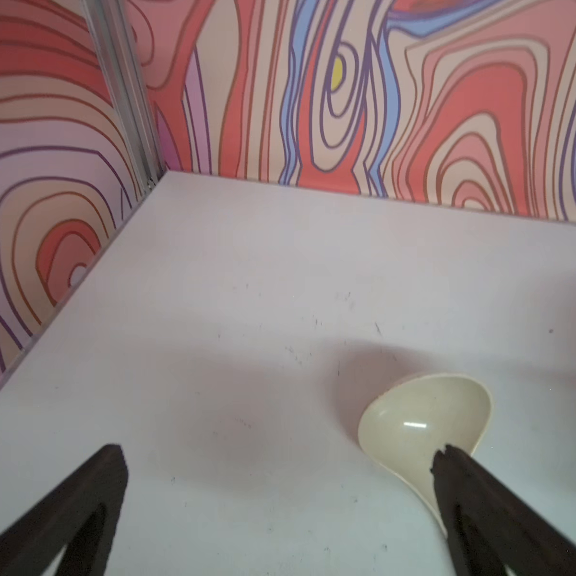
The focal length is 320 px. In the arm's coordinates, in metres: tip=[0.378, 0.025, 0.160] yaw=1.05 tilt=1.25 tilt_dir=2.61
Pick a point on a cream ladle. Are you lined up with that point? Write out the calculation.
Cream ladle: at (430, 413)
Where the gripper would land if it went straight down: (274, 548)
Error right in the picture ≈ 0.119 m
Error up in the picture ≈ 0.075 m
Picture right, in the arm's axes = (cos(yaw), sin(yaw)) = (cos(1.05), sin(1.05)) = (0.498, 0.867)
Picture up, in the arm's axes = (-sin(yaw), cos(yaw)) = (-0.867, 0.498)
Move = error right × picture right + error up × picture up = 0.119 × (0.498, 0.867) + 0.075 × (-0.867, 0.498) = (-0.006, 0.141) m
Target = tip + move = (0.378, 0.025) + (-0.006, 0.141) = (0.372, 0.166) m
Length of the move = √((-0.006)² + 0.141²) = 0.141 m
Lined up (within 0.02 m)? 0.141 ≥ 0.02, so no
